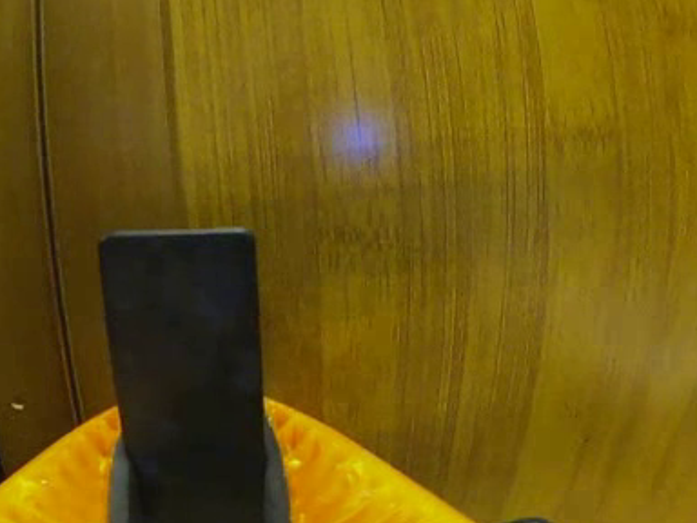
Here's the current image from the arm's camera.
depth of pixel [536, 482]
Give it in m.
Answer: 0.182 metres.
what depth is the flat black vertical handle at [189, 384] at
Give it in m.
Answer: 0.125 metres.
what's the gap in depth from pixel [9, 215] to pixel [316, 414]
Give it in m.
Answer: 0.022 metres.
